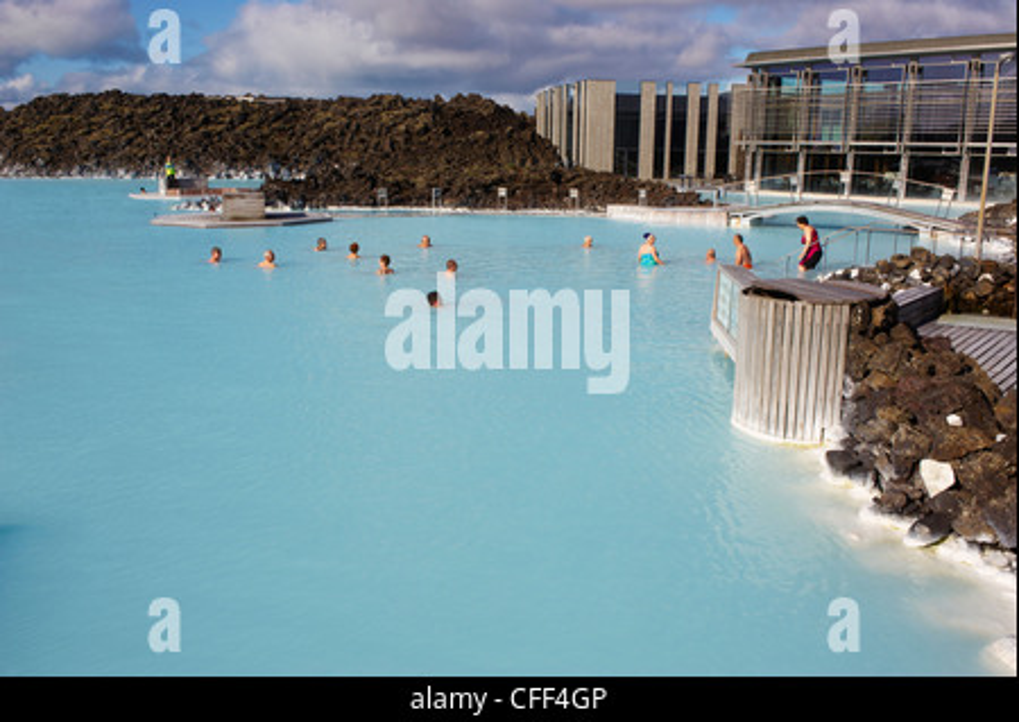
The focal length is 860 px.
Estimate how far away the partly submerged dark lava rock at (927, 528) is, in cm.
521.5
